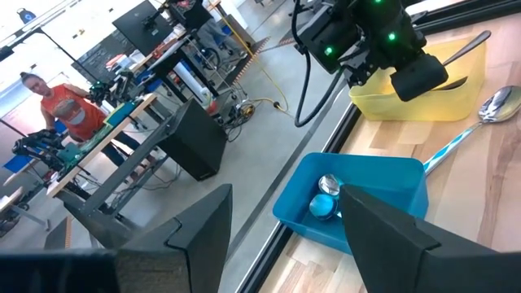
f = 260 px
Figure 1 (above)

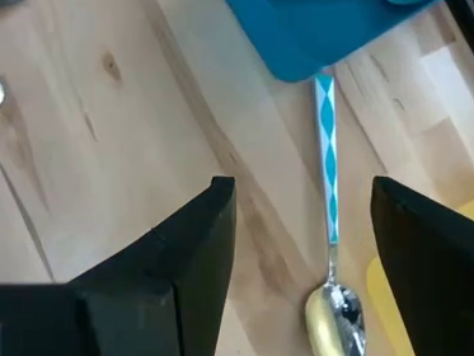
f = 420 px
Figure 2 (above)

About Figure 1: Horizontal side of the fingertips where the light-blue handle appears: right
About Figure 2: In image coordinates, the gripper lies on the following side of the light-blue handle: left.
